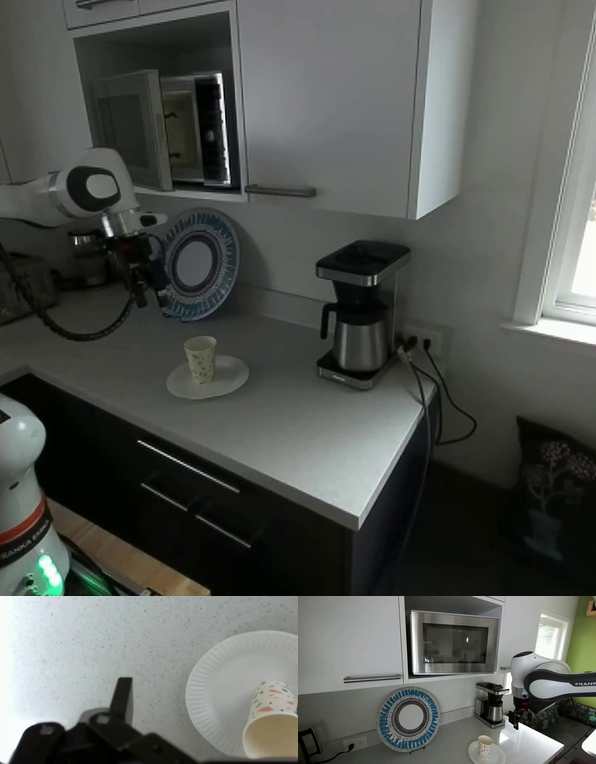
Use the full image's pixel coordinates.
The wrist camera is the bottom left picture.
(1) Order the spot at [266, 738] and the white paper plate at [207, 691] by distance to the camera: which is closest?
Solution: The spot at [266, 738].
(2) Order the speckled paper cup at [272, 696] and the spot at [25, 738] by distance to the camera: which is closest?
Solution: The spot at [25, 738].
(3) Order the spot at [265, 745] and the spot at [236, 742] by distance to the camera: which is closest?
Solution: The spot at [265, 745].
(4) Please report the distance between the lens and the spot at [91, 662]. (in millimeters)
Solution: Around 532 mm.
